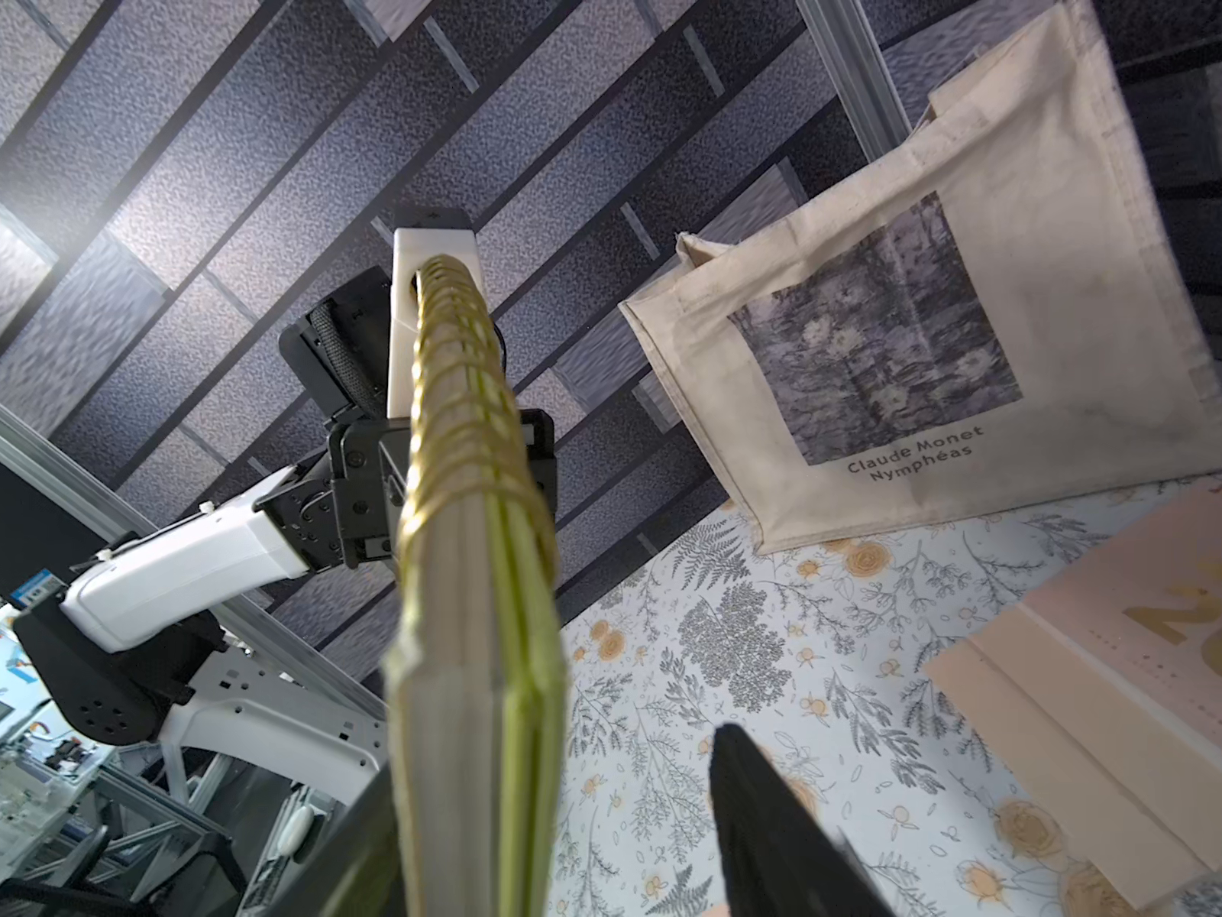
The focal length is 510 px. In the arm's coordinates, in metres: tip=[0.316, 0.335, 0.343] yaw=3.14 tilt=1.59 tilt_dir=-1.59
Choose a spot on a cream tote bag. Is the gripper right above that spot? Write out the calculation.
Cream tote bag: pixel (939, 333)
Where the gripper would land: below the picture
Error right in the picture ≈ 0.226 m
Error up in the picture ≈ 0.333 m
Picture right, in the arm's axes = (cos(yaw), sin(yaw)) = (cos(3.14), sin(3.14)) = (-1.000, 0.002)
Picture up, in the arm's axes = (-sin(yaw), cos(yaw)) = (-0.002, -1.000)
Move = error right × picture right + error up × picture up = 0.226 × (-1.000, 0.002) + 0.333 × (-0.002, -1.000) = (-0.227, -0.333) m
New position = tip + move = (0.316, 0.335) + (-0.227, -0.333) = (0.089, 0.002) m
Length of the move = √((-0.227)² + (-0.333)²) = 0.403 m
Lined up (within 0.02 m)? 0.403 ≥ 0.02, so no
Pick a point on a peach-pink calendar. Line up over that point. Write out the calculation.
Peach-pink calendar: pixel (1139, 715)
Where the gripper would land: below the picture
Error right in the picture ≈ 0.162 m
Error up in the picture ≈ 0.145 m
Picture right, in the arm's axes = (cos(yaw), sin(yaw)) = (cos(3.14), sin(3.14)) = (-1.000, 0.002)
Picture up, in the arm's axes = (-sin(yaw), cos(yaw)) = (-0.002, -1.000)
Move = error right × picture right + error up × picture up = 0.162 × (-1.000, 0.002) + 0.145 × (-0.002, -1.000) = (-0.162, -0.145) m
New position = tip + move = (0.316, 0.335) + (-0.162, -0.145) = (0.154, 0.190) m
Length of the move = √((-0.162)² + (-0.145)²) = 0.217 m
Lined up already (within 0.02 m)? 0.217 ≥ 0.02, so no
